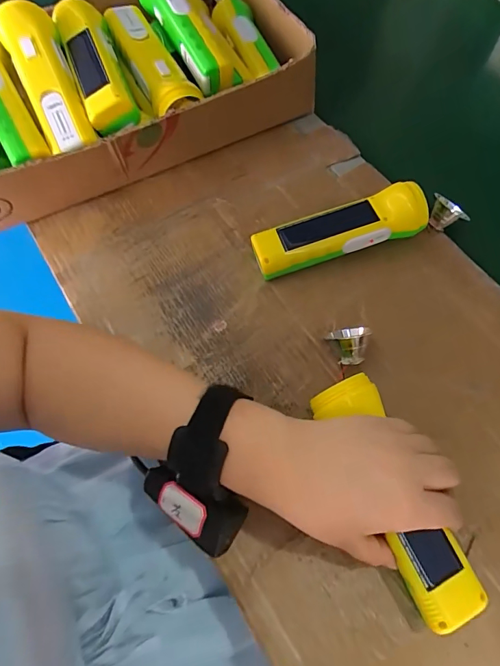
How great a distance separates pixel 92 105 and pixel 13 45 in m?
0.092

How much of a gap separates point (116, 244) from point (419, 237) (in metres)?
0.304

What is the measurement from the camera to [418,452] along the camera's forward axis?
0.853 feet

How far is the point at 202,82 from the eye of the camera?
1.322 ft

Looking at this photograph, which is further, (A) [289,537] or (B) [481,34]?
(B) [481,34]

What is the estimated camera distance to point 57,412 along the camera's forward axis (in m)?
0.310

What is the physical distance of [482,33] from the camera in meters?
1.040

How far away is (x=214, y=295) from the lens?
38.7 centimetres

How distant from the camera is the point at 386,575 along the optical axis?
0.977 feet

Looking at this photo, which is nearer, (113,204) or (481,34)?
(113,204)

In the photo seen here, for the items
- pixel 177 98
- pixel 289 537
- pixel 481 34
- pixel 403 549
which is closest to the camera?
pixel 403 549

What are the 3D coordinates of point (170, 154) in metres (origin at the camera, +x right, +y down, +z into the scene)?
(-0.081, -0.191, 0.429)

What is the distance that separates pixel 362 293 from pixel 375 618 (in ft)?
0.809

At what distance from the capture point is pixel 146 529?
36.6cm

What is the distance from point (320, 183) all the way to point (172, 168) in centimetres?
16.2

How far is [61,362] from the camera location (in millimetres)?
318

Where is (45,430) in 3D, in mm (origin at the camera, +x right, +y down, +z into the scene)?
(-140, 65, 313)

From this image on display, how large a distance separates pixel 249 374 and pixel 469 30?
4.264ft

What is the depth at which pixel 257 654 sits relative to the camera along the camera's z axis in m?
0.359

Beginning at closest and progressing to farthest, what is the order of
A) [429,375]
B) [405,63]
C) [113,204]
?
1. [429,375]
2. [113,204]
3. [405,63]

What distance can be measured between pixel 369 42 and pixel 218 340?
46.72 inches

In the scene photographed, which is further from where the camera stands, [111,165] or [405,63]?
[405,63]

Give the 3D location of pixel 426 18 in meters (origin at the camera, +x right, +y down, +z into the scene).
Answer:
(0.495, -0.887, 1.022)
